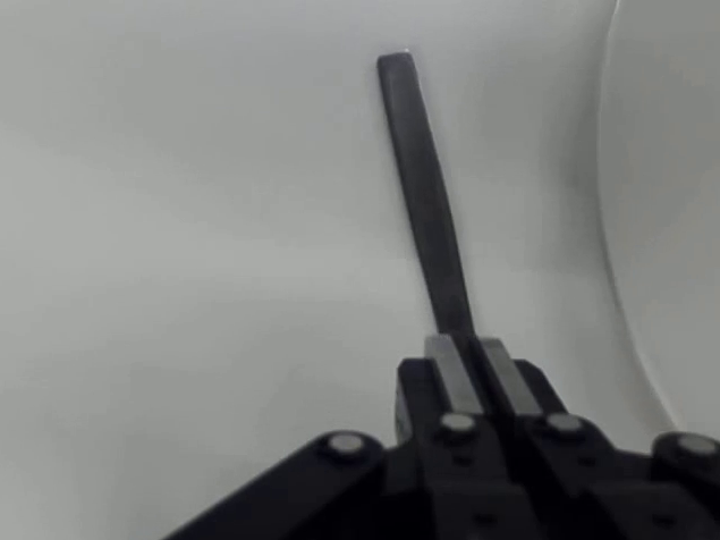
Could you work out the distance between the plate at <675, 169> and the dark handle at <426, 194> in centimetres?
Answer: 6.2
Could you work out the distance between point <113, 193> and point <519, 296> in centimetres?
Answer: 11.5
Could you work out the distance between point <27, 131> and point <161, 259> in centimetres?
Answer: 5.2
Could you work out the distance between point <492, 168> and point <615, 197> in centimetres?
Answer: 3.4
What's the distance from my viewpoint to the dark handle at <426, 194> in centimetres?
Answer: 21.4
